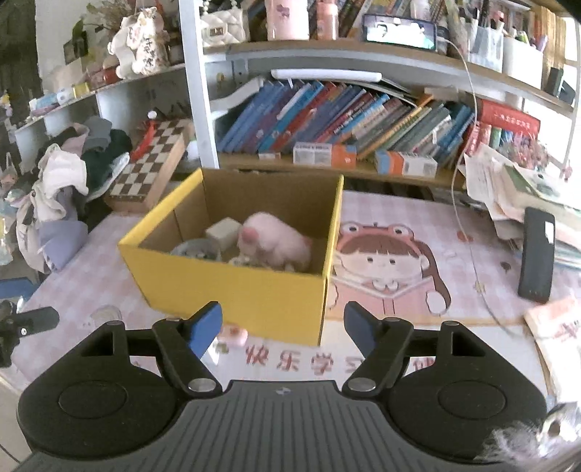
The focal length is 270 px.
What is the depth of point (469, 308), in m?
0.314
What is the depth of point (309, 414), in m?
0.049
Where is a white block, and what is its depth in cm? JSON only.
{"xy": [223, 230], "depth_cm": 43.5}
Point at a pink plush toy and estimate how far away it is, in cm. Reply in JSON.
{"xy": [276, 241], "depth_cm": 35.4}
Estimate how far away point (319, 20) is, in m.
0.401
